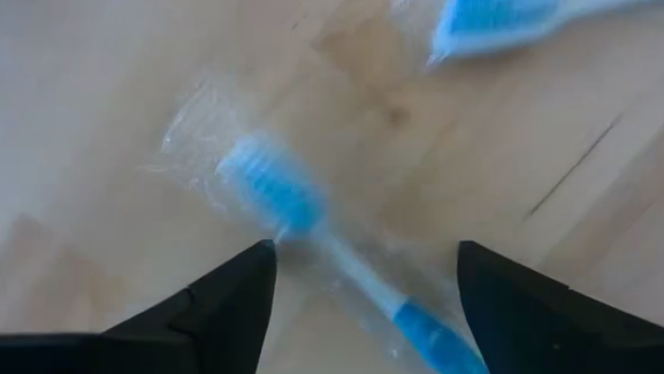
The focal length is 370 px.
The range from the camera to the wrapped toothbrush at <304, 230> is 91 millimeters.
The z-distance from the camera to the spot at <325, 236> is 91 millimeters.
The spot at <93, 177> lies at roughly 94 millimeters from the camera.
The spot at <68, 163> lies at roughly 94 millimeters from the camera.
